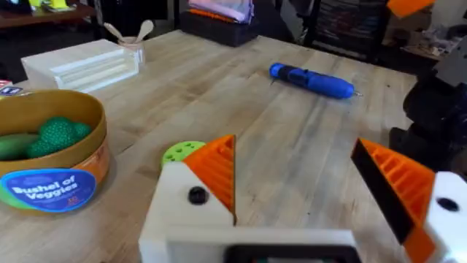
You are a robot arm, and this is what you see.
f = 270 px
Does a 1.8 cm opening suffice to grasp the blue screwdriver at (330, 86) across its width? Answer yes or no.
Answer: No
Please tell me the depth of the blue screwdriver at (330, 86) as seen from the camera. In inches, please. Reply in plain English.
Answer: The distance between the lens and the blue screwdriver at (330, 86) is 24.3 in.
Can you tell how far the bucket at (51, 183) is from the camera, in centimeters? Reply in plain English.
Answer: The bucket at (51, 183) has a depth from the camera of 27.0 cm.
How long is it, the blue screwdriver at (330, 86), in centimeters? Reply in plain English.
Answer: From one end to the other, the blue screwdriver at (330, 86) is roughly 24.3 cm.
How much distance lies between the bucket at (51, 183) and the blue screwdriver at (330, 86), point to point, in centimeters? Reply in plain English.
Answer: As the crow flies, the bucket at (51, 183) to the blue screwdriver at (330, 86) is 56.1 cm.
